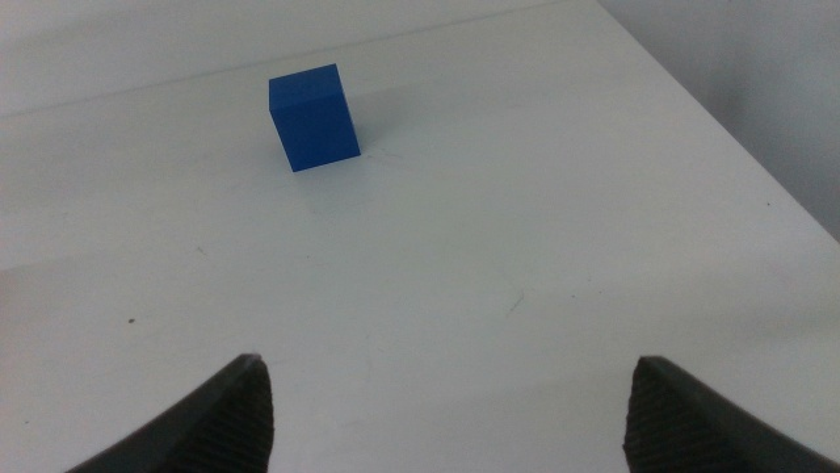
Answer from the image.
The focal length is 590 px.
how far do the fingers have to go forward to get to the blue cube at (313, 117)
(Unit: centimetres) roughly 31.3 cm
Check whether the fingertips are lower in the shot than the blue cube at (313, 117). yes
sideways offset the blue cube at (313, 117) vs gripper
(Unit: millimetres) 81 mm to the left
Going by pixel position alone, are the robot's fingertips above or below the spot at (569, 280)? below
